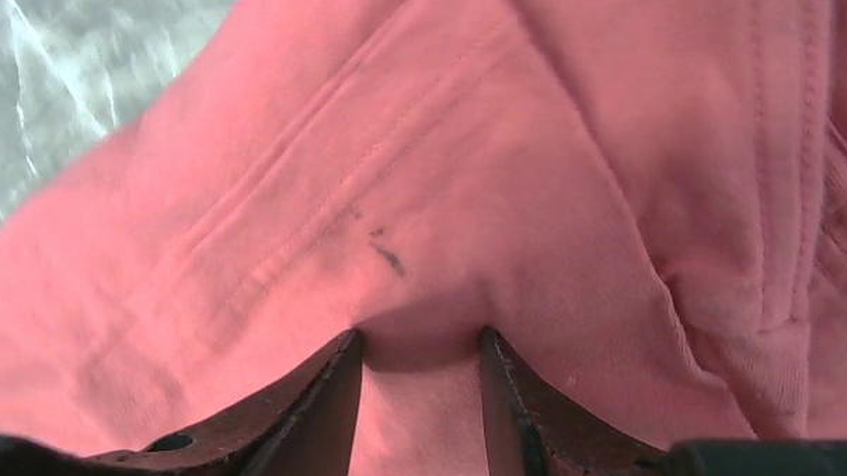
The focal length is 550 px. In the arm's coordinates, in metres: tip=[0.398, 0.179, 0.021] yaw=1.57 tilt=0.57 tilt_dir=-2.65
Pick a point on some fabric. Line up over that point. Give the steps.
Fabric: at (593, 149)
Going straight down, the gripper lands at: (425, 336)
Error right in the image ≈ 0.040 m
Error up in the image ≈ 0.052 m
Image right, in the arm's axes = (cos(yaw), sin(yaw)) = (cos(1.57), sin(1.57)) = (0.001, 1.000)
Image up, in the arm's axes = (-sin(yaw), cos(yaw)) = (-1.000, 0.001)
Move = error right · image right + error up · image up = 0.040 · (0.001, 1.000) + 0.052 · (-1.000, 0.001) = (-0.052, 0.040) m
New position = tip + move = (0.398, 0.179) + (-0.052, 0.040) = (0.346, 0.219) m
Length of the move = √((-0.052)² + 0.040²) = 0.066 m
Lined up before moving (within 0.02 m)? 0.066 ≥ 0.02, so no
